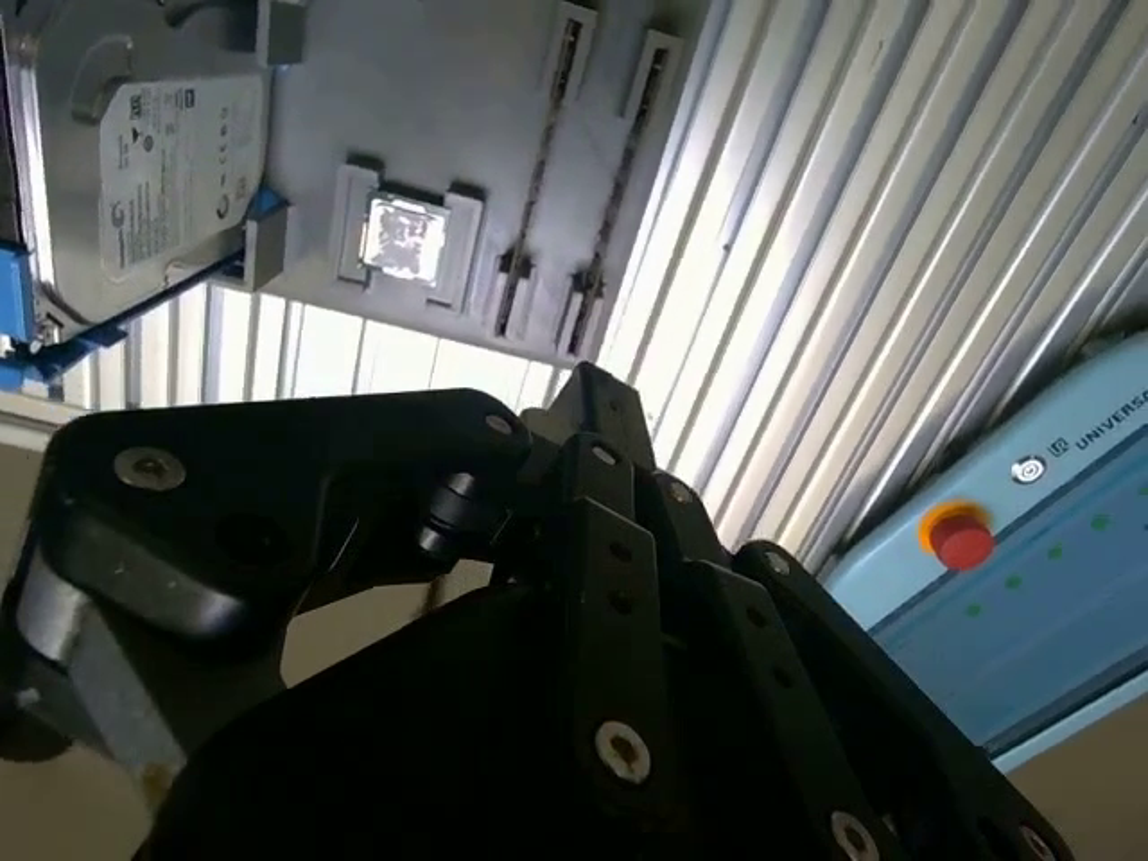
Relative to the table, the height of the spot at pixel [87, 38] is 133 millimetres.
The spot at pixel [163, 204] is 96 millimetres above the table.
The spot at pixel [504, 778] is 304 millimetres above the table.
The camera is 346 millimetres above the table.
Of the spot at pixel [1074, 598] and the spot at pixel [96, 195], the spot at pixel [1074, 598] is lower.
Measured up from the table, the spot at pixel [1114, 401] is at 32 millimetres.
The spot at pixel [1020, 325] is 0 millimetres above the table.
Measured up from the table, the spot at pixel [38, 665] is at 292 millimetres.
